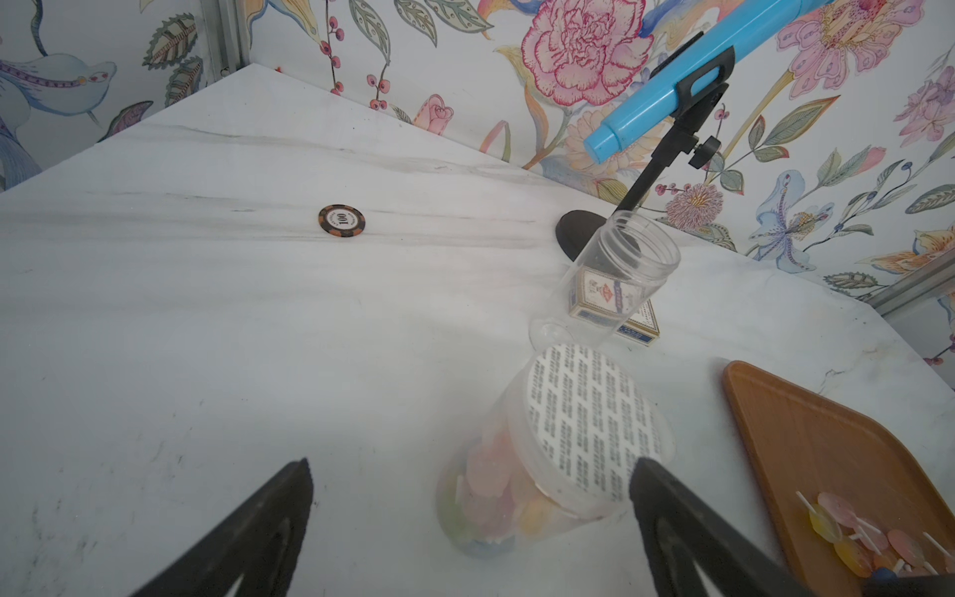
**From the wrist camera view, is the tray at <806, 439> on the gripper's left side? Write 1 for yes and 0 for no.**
0

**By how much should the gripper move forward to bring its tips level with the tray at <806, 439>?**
roughly 164 millimeters

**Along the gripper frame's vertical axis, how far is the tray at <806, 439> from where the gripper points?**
down 176 millimeters

